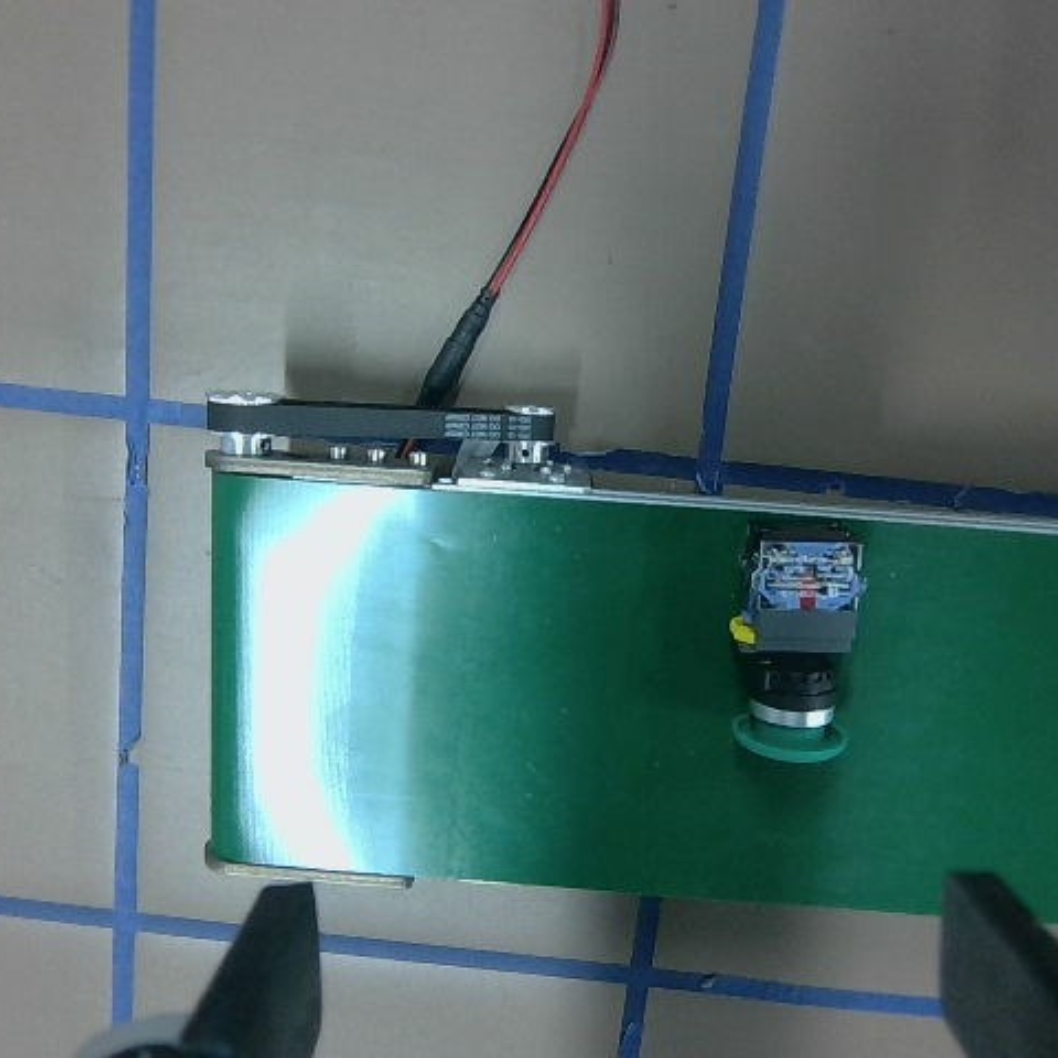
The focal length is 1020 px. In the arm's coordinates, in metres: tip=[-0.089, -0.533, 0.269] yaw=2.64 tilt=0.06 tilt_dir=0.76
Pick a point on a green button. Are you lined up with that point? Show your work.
Green button: at (799, 662)
Where the gripper would land: (590, 596)
Offset right in the image ≈ 0.073 m
Offset up in the image ≈ -0.024 m
Image right, in the arm's axes = (cos(yaw), sin(yaw)) = (cos(2.64), sin(2.64)) = (-0.877, 0.481)
Image up, in the arm's axes = (-sin(yaw), cos(yaw)) = (-0.481, -0.877)
Move = offset right * image right + offset up * image up = 0.073 * (-0.877, 0.481) + (-0.024) * (-0.481, -0.877) = (-0.052, 0.056) m
Goal = tip + move = (-0.089, -0.533) + (-0.052, 0.056) = (-0.141, -0.477) m
Distance to move = sqrt((-0.052)^2 + 0.056^2) = 0.076 m
Lined up (within 0.02 m)? 0.076 >= 0.02, so no
